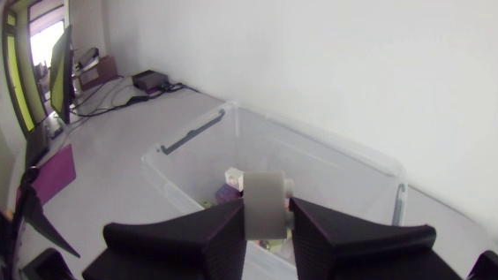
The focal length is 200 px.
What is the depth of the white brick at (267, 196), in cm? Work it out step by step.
Physical size ≈ 3.4 cm
Opposite edges: (267, 171), (267, 238)
Apparent size = 238 − 171 = 67 px
Distance = focal length × physical size / apparent size = 200 × 3.4 / 67 = 10.1 cm
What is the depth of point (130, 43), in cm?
100.6
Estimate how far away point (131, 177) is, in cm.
39.2
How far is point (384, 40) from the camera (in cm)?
32.5
